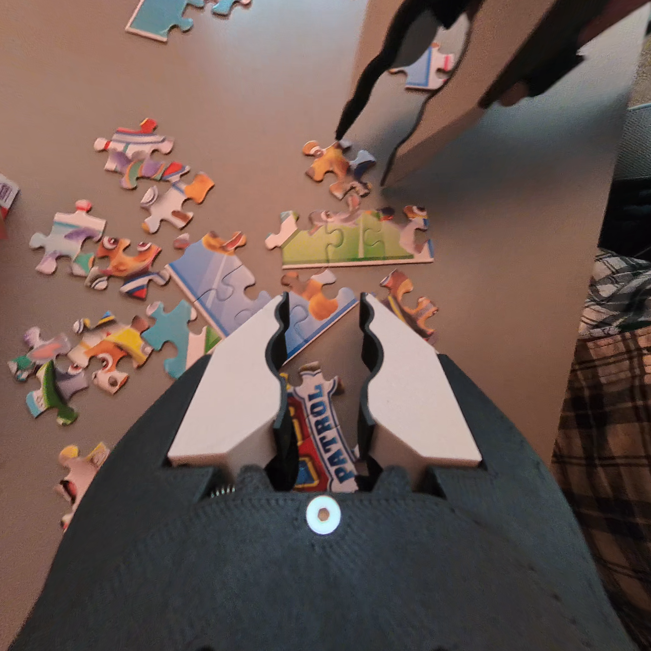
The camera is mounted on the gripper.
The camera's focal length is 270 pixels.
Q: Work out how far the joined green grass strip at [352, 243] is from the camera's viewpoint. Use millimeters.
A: 181 mm
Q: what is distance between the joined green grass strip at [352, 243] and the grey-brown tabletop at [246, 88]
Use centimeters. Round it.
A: 14 cm
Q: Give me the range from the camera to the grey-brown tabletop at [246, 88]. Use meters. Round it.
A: 0.20 m
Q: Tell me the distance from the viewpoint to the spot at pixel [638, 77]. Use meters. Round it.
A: 1.09 m
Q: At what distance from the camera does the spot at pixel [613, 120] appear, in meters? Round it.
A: 0.20 m
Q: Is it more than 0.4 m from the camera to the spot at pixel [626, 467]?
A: no
